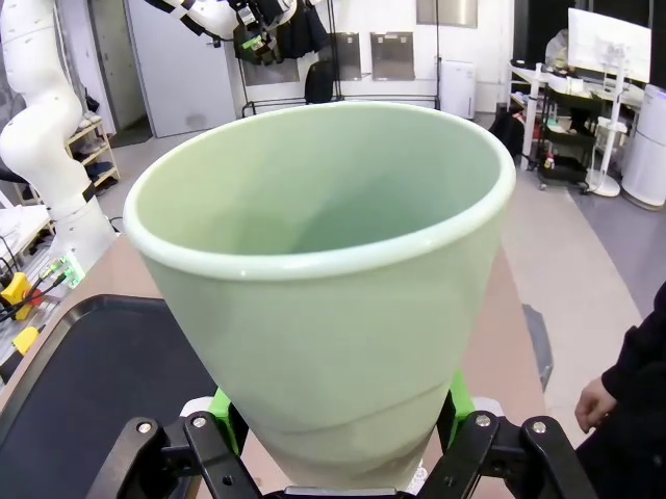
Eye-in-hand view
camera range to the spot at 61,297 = 0.66 m
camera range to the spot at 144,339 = 0.38 m
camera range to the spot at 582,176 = 2.19 m
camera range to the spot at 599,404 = 0.42 m
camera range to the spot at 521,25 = 2.97 m
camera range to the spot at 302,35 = 3.09 m
